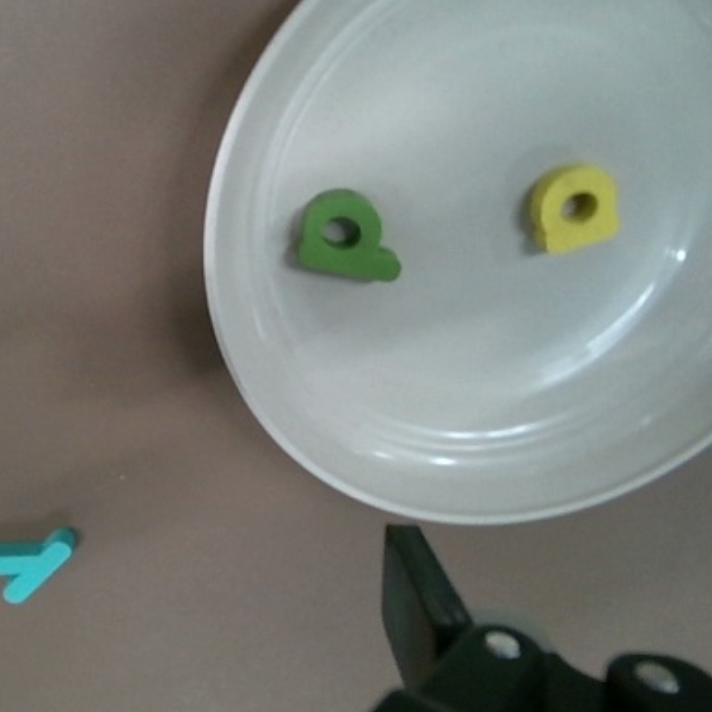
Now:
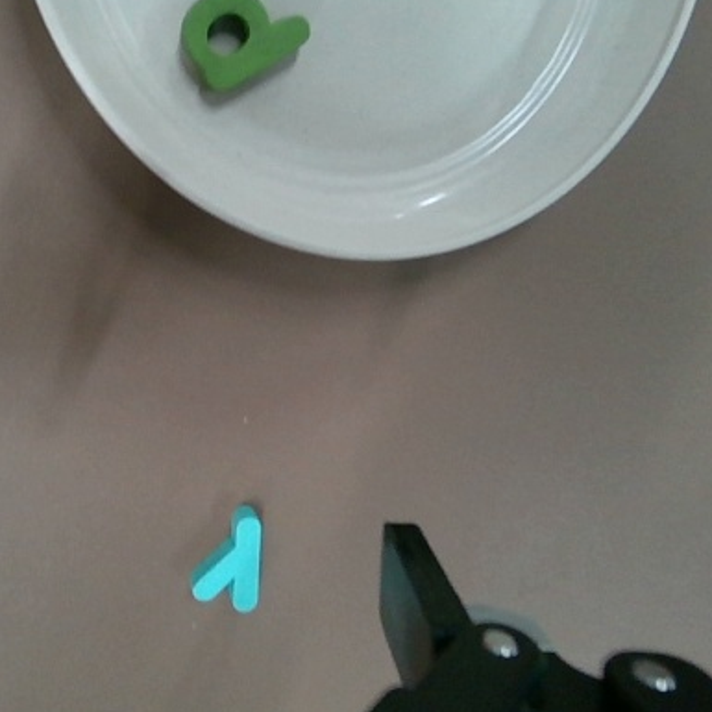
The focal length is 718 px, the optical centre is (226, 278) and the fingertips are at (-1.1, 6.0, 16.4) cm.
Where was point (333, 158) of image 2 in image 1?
[337, 365]
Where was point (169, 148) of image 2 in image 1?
[230, 272]
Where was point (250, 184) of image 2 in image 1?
[265, 340]
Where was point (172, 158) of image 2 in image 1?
[226, 281]
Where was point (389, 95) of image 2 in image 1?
[412, 355]
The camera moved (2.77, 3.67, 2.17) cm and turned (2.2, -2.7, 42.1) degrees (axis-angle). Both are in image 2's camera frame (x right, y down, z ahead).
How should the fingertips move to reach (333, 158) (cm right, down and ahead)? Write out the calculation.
Match in image 1: (337, 365)
Lens distortion: small
Corrected for the turn = (337, 365) rotated by (-2.2, 2.7, -42.1) degrees = (409, 281)
Disparity in y = 281 - 158 = 123 px
Pixels from centre = 281 - 278 = 3 px
Depth = (focal length · move down - pixels from centre · move ahead) / disparity = (718 · 3.67 - 3 · 2.17) / 123 = (2635.06 - 6.51) / 123 = 2628.55 / 123 = 21.4 cm
Right of the camera = (x - centre x) · depth / focal length = (333 - 226) · 21.4 / 718 = 3.2 cm
Down from the camera = (y - centre y) · depth / focal length = (158 - 278) · 21.4 / 718 = -3.6 cm
From the fingertips = (right, down, depth) - fingertips = (3.2, -3.6, 21.4) - (-1.1, 6.0, 16.4) = (4.3, -9.6, 5.0) cm
Is that point where the fingertips would close? no
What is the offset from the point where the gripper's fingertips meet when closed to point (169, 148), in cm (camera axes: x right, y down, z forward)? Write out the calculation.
Match in image 1: (230, 272)
Lens distortion: small
Corrected for the turn = (230, 272) rotated by (-2.2, 2.7, -42.1) degrees = (266, 284)
Disparity in y = 284 - 148 = 136 px
Pixels from centre = 284 - 278 = 6 px
Depth = (focal length · move down - pixels from centre · move ahead) / disparity = (718 · 3.67 - 6 · 2.17) / 136 = (2635.06 - 13.02) / 136 = 2622.04 / 136 = 19.3 cm
Right of the camera = (x - centre x) · depth / focal length = (169 - 226) · 19.3 / 718 = -1.5 cm
Down from the camera = (y - centre y) · depth / focal length = (148 - 278) · 19.3 / 718 = -3.5 cm
From the fingertips = (right, down, depth) - fingertips = (-1.5, -3.5, 19.3) - (-1.1, 6.0, 16.4) = (-0.4, -9.5, 2.9) cm
Is that point where the fingertips would close? no
